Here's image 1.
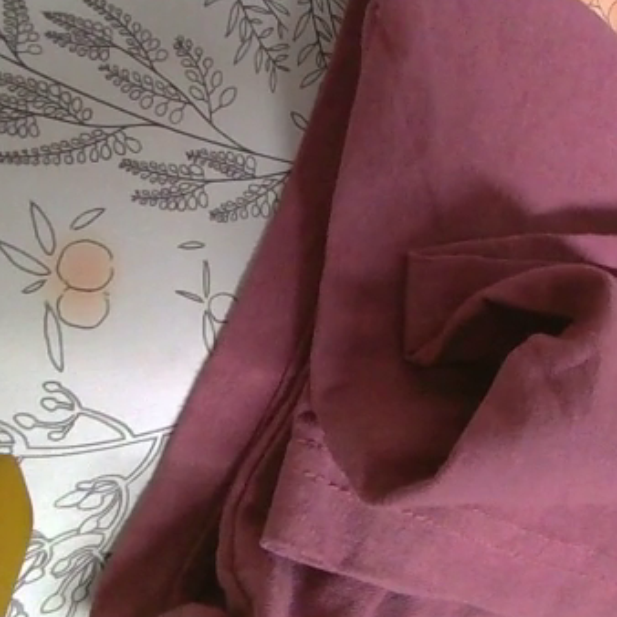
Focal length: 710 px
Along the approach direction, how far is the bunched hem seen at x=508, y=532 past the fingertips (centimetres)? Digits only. 5.0
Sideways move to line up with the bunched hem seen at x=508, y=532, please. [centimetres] right by 3.1
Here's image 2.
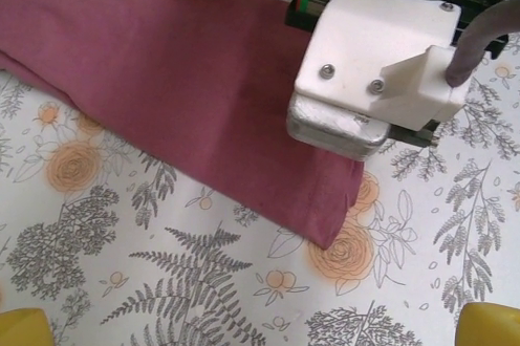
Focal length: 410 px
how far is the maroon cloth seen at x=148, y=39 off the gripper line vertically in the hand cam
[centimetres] up by 2.8
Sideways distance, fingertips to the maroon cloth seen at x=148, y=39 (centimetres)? left by 8.0
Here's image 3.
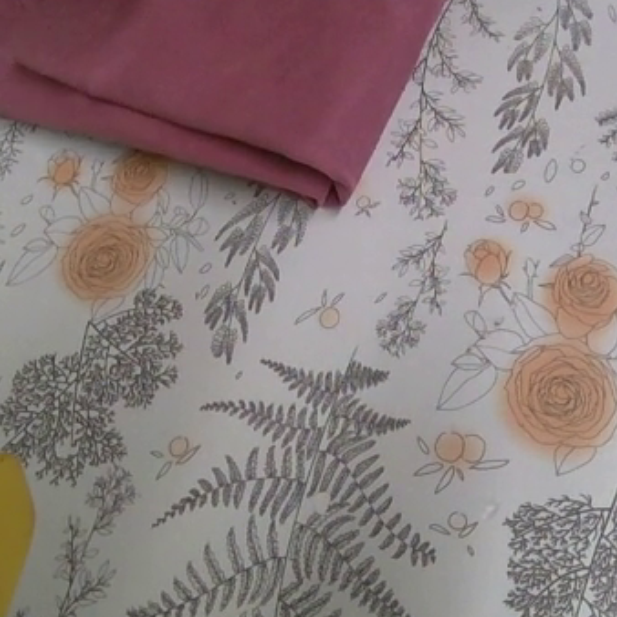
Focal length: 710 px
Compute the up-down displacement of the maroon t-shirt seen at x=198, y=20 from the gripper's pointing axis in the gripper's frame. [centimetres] up by 0.8
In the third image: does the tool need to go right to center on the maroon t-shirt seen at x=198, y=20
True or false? false
